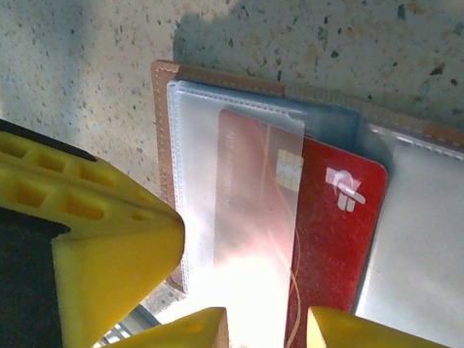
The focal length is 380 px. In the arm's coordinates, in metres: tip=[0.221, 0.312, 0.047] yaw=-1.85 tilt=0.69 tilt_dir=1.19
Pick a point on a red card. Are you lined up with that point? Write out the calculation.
Red card: pixel (338, 229)
Where the gripper would land if lowered vertically: (321, 277)
Offset right in the image ≈ 0.004 m
Offset up in the image ≈ 0.018 m
Image right, in the arm's axes = (cos(yaw), sin(yaw)) = (cos(-1.85), sin(-1.85)) = (-0.276, -0.961)
Image up, in the arm's axes = (-sin(yaw), cos(yaw)) = (0.961, -0.276)
Move = offset right * image right + offset up * image up = 0.004 * (-0.276, -0.961) + 0.018 * (0.961, -0.276) = (0.016, -0.009) m
Goal = tip + move = (0.221, 0.312) + (0.016, -0.009) = (0.237, 0.303) m
Distance to move = sqrt(0.016^2 + (-0.009)^2) = 0.018 m
Lined up (within 0.02 m)? 0.018 < 0.02, so yes
